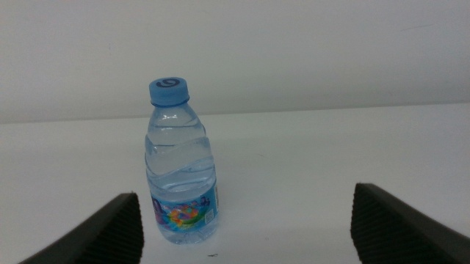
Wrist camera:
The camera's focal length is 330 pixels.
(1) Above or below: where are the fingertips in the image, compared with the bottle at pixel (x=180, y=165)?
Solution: below
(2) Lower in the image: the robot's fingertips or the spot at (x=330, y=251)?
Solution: the spot at (x=330, y=251)
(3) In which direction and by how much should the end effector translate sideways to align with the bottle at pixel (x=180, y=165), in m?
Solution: left 0.053 metres
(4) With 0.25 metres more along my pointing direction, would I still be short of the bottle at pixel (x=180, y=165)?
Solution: no
